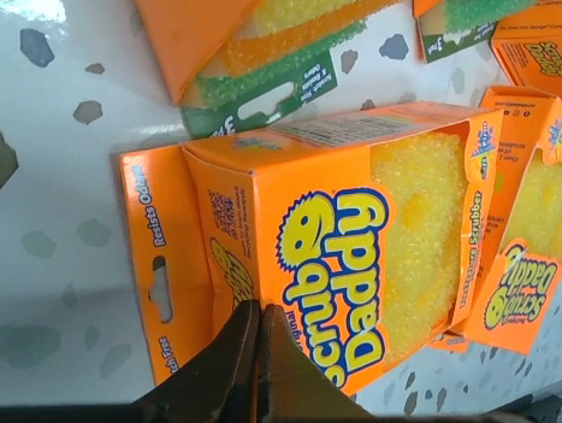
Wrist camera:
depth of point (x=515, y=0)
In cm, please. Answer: 22.5cm
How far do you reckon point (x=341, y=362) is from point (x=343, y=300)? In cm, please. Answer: 2.6cm
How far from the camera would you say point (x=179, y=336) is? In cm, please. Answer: 16.9cm
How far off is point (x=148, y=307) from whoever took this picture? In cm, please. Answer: 16.1cm
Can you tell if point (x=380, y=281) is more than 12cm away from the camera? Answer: Yes
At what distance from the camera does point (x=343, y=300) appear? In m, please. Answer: 0.161m
